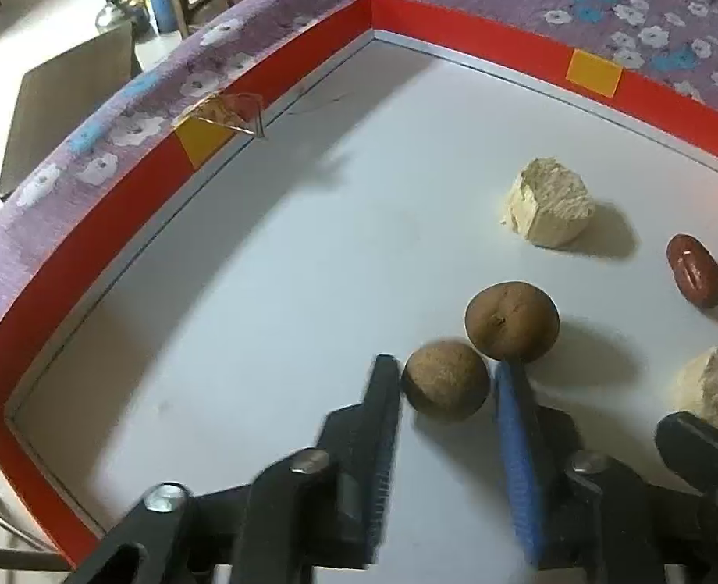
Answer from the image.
1. Give me the depth of the spot at (x=255, y=446).
approx. 133 mm
2. Is it more than 400 mm from the camera to the spot at (x=590, y=157)?
no
3. Quick sanity check: the spot at (x=279, y=319) more than 70 mm out from the camera?
yes
4. Does the gap between the lens and the spot at (x=492, y=525) exceed 47 mm?
yes
5. How far from the camera would you say the spot at (x=199, y=414) is?
approx. 139 mm
6. Compute the depth of the spot at (x=242, y=95) in camera coordinates.
approx. 178 mm
7. what's the real distance the spot at (x=279, y=319) to the spot at (x=242, y=95)
approx. 92 mm
